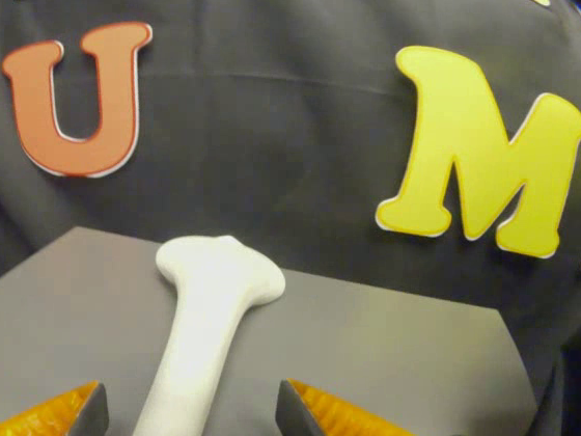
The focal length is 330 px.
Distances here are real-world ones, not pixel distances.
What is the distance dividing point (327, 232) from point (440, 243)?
0.584ft

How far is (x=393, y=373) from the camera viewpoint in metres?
0.17

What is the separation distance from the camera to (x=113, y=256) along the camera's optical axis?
23.4 cm

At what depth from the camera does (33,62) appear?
0.34m

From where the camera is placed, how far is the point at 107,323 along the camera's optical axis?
16.6 cm

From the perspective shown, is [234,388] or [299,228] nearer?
[234,388]

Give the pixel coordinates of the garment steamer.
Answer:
(197,368)

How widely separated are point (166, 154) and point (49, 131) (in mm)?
202

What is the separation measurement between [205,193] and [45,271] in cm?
27.6

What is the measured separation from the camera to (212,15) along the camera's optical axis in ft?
1.16

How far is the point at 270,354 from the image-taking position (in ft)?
0.57

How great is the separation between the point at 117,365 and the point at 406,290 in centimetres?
45.4

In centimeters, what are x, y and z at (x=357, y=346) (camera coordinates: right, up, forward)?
(4.6, -8.7, 19.0)

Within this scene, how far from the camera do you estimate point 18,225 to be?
44.9 cm

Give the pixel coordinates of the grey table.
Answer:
[405, 347]

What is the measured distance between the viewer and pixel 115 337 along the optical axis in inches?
6.18

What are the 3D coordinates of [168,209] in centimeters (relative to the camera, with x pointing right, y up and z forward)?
(-17.5, 1.7, 46.3)

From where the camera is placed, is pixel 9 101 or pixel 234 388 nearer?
pixel 234 388
